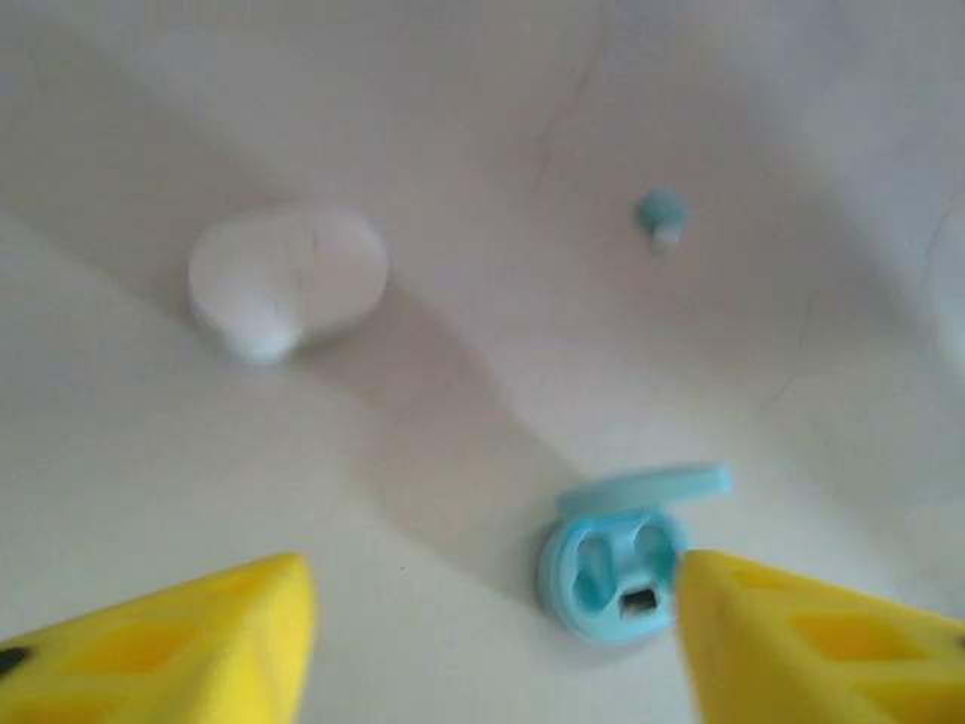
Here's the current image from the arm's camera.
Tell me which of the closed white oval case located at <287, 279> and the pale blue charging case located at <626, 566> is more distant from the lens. the pale blue charging case
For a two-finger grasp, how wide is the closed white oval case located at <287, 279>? about 42 millimeters
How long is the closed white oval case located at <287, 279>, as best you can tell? about 59 millimeters
